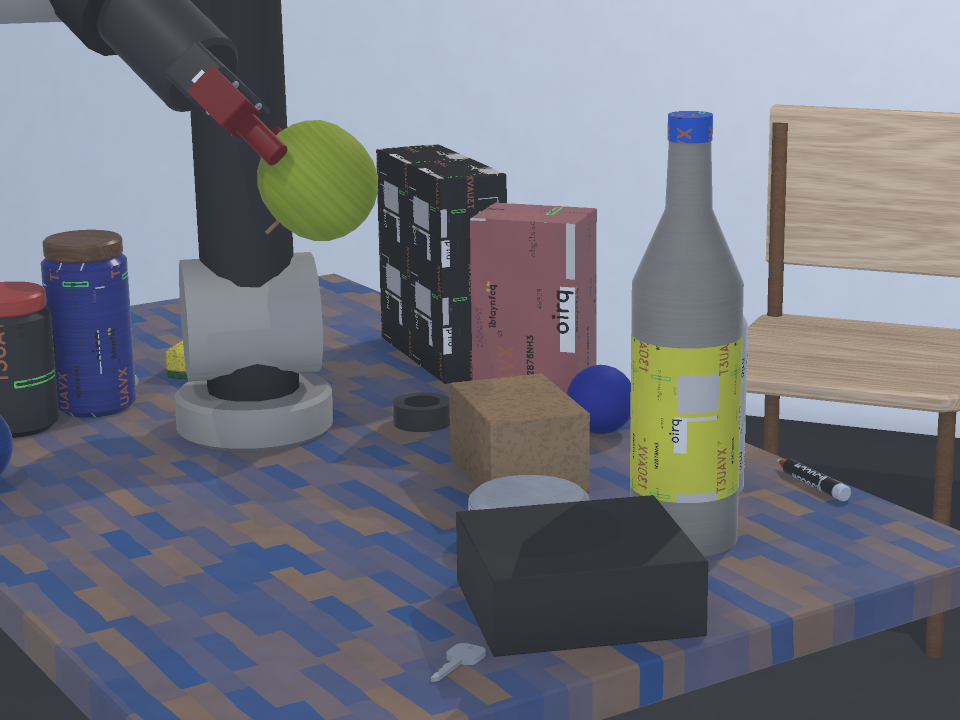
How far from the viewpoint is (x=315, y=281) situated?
5.112 ft

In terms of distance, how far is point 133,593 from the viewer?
1.28m

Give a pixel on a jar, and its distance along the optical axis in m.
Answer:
[90,321], 1.621 m

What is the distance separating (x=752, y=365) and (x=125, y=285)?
180.8 cm

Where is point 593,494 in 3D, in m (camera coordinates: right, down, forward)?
(0.085, 0.101, 1.453)

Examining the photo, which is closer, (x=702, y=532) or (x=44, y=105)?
(x=702, y=532)

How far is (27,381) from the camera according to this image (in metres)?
1.59

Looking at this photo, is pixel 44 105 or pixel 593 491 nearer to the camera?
pixel 593 491

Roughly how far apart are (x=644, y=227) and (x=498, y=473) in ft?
10.12

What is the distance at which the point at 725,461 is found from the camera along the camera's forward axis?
4.334ft

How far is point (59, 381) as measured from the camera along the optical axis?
5.392 feet

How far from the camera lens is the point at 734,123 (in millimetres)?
4320

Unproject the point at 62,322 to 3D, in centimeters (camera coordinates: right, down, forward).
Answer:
(-35.1, -3.2, 162.4)

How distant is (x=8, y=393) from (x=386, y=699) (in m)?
0.59

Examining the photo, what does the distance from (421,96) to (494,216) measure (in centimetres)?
302.4

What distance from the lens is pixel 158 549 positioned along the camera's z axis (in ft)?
4.46

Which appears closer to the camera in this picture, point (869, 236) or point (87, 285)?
point (87, 285)

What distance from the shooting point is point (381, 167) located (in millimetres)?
1818
